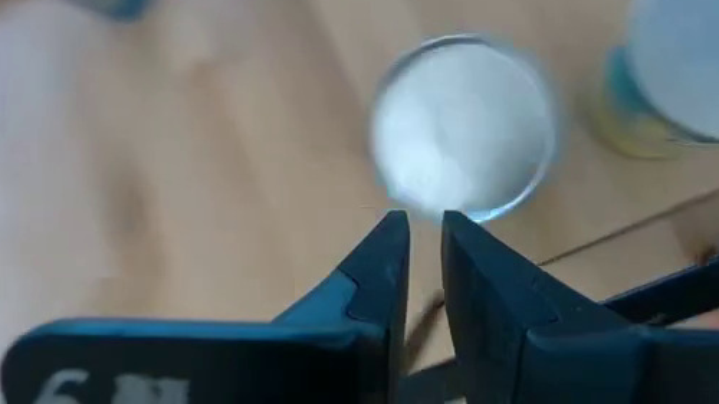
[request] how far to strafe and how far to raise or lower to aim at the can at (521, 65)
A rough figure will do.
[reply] Right: 4 cm, up: 3 cm.
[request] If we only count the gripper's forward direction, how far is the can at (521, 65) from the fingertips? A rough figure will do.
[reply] 7 cm.
